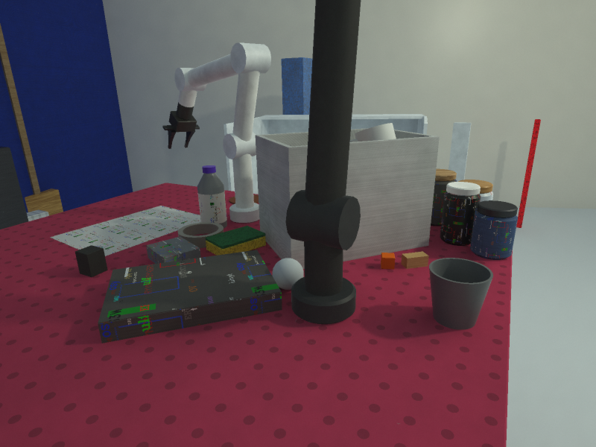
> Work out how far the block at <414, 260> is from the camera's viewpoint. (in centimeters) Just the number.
70.4
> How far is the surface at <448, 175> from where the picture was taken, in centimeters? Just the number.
87.5
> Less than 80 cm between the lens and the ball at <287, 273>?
Yes
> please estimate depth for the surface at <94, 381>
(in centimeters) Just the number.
44.6
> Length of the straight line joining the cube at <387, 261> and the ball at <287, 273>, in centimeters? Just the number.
19.7
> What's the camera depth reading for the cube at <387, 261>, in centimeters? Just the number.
70.0
